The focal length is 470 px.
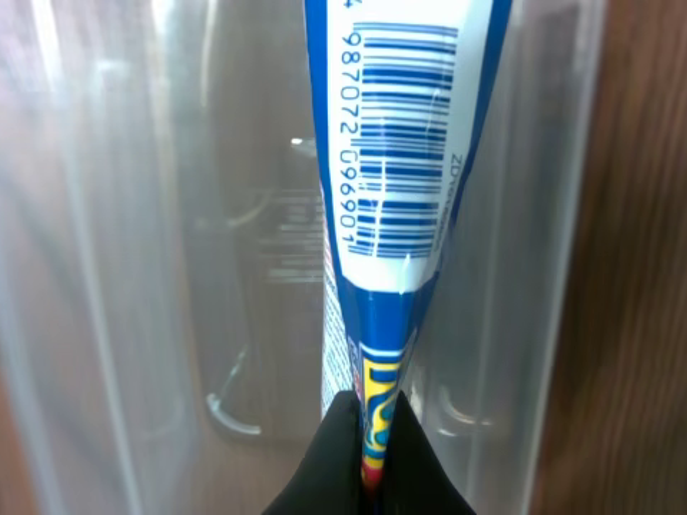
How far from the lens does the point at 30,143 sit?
19.3 cm

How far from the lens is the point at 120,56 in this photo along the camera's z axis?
0.601 feet

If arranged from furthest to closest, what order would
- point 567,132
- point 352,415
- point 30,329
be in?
point 30,329 > point 567,132 > point 352,415

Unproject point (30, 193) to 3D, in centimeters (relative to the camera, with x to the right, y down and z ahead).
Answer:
(-13.0, -2.6, 19.9)

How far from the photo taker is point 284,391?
0.231 metres

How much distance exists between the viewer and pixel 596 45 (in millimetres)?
184

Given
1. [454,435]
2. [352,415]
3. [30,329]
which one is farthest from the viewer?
[454,435]

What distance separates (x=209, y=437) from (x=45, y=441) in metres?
0.080

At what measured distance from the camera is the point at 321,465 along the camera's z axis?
64 millimetres

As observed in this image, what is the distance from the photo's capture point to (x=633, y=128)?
19.5cm

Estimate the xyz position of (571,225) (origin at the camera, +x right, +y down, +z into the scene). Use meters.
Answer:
(0.105, -0.015, 0.208)

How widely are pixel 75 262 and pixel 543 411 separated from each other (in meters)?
0.239

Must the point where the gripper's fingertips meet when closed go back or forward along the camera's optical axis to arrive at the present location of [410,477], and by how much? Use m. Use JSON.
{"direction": "back", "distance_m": 0.034}

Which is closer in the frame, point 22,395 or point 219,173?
point 219,173

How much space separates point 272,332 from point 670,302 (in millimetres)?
197

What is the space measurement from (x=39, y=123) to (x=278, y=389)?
154mm

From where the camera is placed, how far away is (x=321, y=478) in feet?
0.199

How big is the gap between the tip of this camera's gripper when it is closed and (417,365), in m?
0.139

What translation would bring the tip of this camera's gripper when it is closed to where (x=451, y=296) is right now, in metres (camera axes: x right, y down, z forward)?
(0.046, -0.016, 0.123)

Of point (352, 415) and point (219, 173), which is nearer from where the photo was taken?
point (352, 415)

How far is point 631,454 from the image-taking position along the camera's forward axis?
25.0 centimetres

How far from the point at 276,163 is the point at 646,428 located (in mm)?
241

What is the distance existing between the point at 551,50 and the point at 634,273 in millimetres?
113

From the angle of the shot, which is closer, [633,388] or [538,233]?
[538,233]

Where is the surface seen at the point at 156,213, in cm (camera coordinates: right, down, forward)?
(-7.9, -1.9, 20.2)

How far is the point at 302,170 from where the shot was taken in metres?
0.198

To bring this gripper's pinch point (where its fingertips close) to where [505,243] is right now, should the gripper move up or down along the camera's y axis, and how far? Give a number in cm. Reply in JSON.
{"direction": "up", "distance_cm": 4.1}
